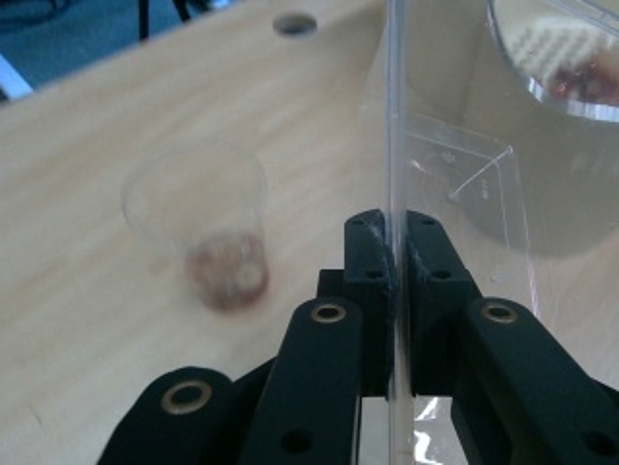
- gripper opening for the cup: 9.4 centimeters
